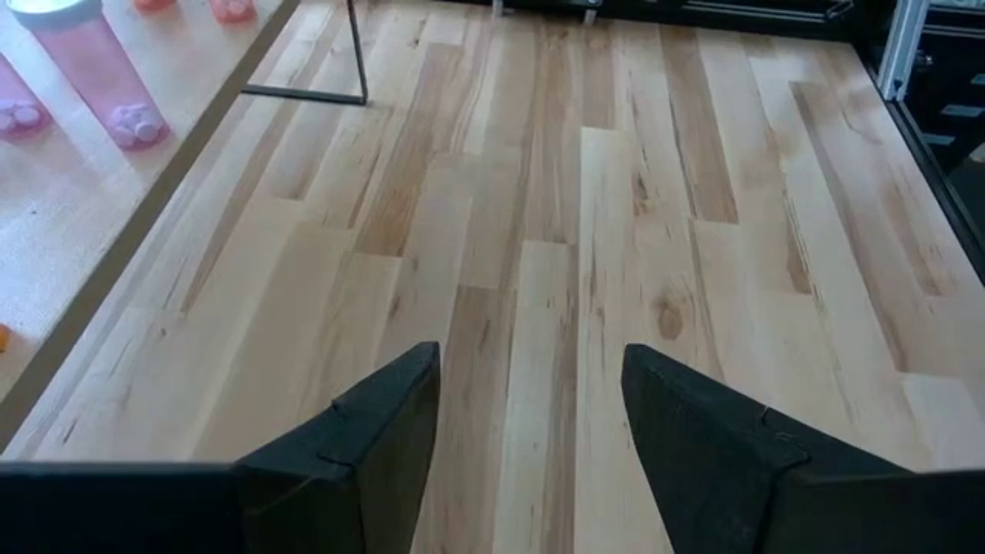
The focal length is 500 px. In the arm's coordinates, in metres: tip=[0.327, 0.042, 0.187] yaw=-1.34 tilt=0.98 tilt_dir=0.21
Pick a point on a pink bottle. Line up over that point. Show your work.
Pink bottle: pixel (90, 63)
Where the gripper would land: (502, 534)
Gap right in the image ≈ -0.167 m
Gap up in the image ≈ 0.132 m
Image right, in the arm's axes = (cos(yaw), sin(yaw)) = (cos(-1.34), sin(-1.34)) = (0.229, -0.973)
Image up, in the arm's axes = (-sin(yaw), cos(yaw)) = (0.973, 0.229)
Move = gap right × image right + gap up × image up = -0.167 × (0.229, -0.973) + 0.132 × (0.973, 0.229) = (0.090, 0.193) m
New position = tip + move = (0.327, 0.042) + (0.090, 0.193) = (0.417, 0.235) m
Distance to move = √(0.090² + 0.193²) = 0.213 m
Already lined up (within 0.02 m)? 0.213 ≥ 0.02, so no
